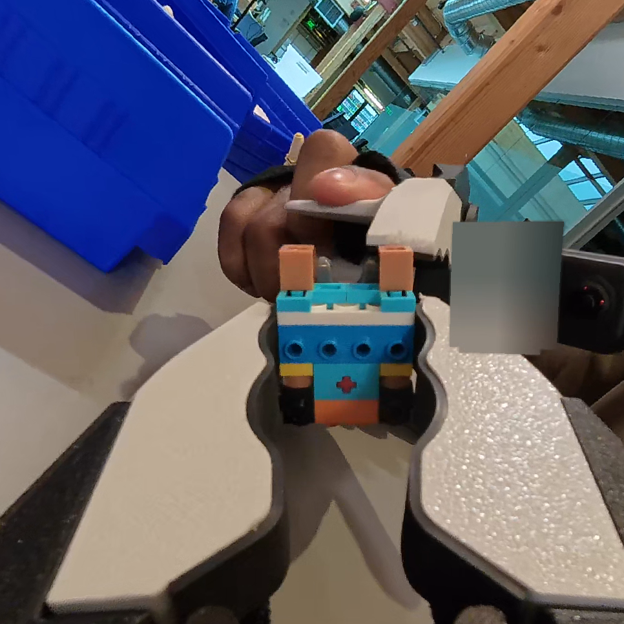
the spot at 482,119 behind the spot at 289,450 (depth): 56 inches
distant one of the spot at 134,338, the spot at 446,582: The spot at 134,338
lens-to-spot at 214,445 distance: 3 inches
more remote of the spot at 320,151 and the spot at 373,481: The spot at 373,481
the spot at 320,151 ↔ the spot at 373,481 distance: 8 inches
3D distance between the spot at 134,338 and the spot at 289,450: 4 inches
3D distance between the spot at 214,445 and the spot at 482,119: 72 inches
